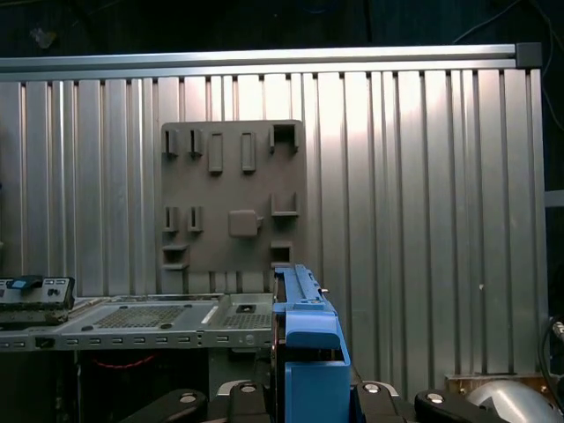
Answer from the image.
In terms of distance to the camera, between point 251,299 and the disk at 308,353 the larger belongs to point 251,299.
